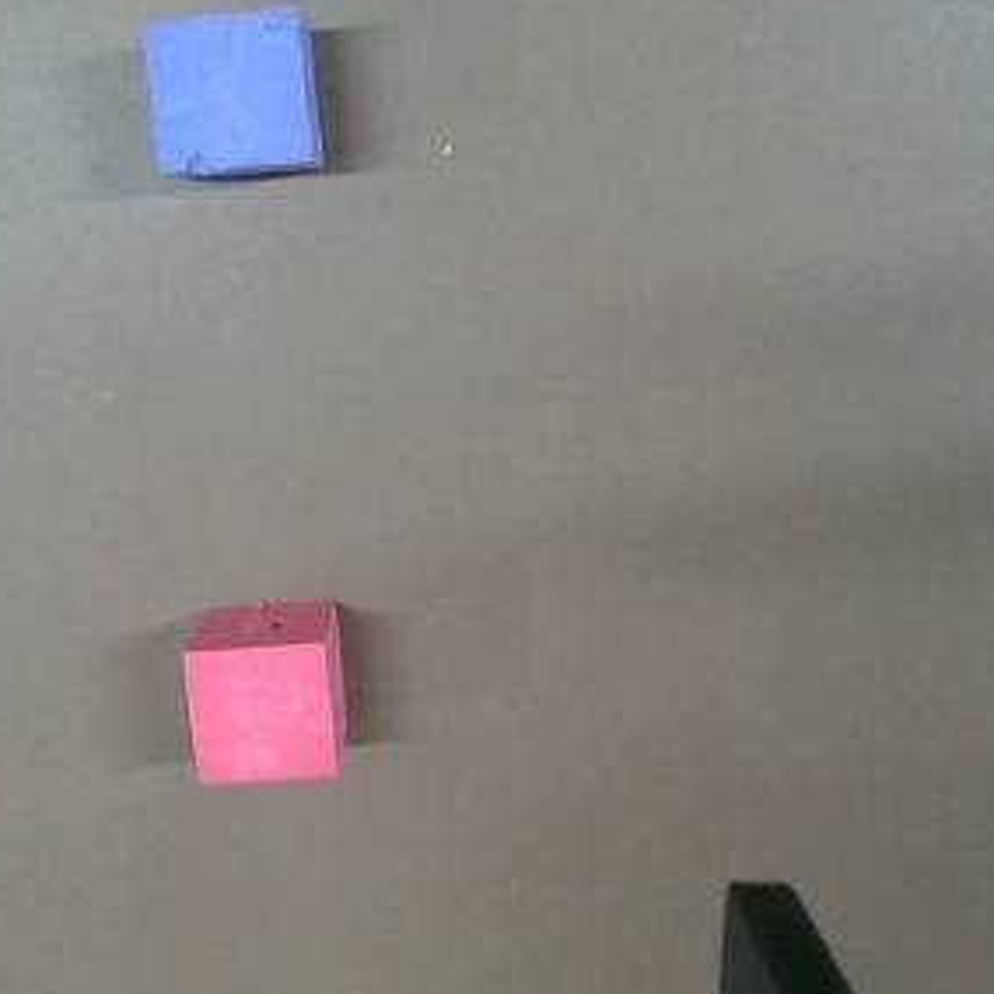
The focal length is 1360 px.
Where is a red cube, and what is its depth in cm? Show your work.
Pixel: (264, 698)
Opposite edges: (259, 603), (271, 781)
Span in pixels = sqrt((271 - 259)^2 + (781 - 603)^2) = 178 px
Actual span ≈ 7.8 cm
Distance = focal length * actual span / span in pixels = 1360 * 7.8 / 178 = 59.6 cm
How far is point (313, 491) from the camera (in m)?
0.607
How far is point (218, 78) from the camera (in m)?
0.520
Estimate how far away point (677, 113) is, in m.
0.577
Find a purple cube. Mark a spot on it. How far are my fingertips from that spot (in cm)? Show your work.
Where the fingertips would meet: at (324, 958), depth ≈ 16.4 cm
Purple cube: at (232, 99), depth ≈ 52.2 cm
Ahead = object depth - fingertip depth = 52.2 - 16.4 = 35.8 cm
Right of the fingertips ≈ -5.8 cm
Down from the fingertips ≈ -19.5 cm
Total distance = sqrt(ahead^2 + right^2 + down^2) = sqrt(35.8^2 + (-5.8)^2 + (-19.5)^2) = 41.2 cm
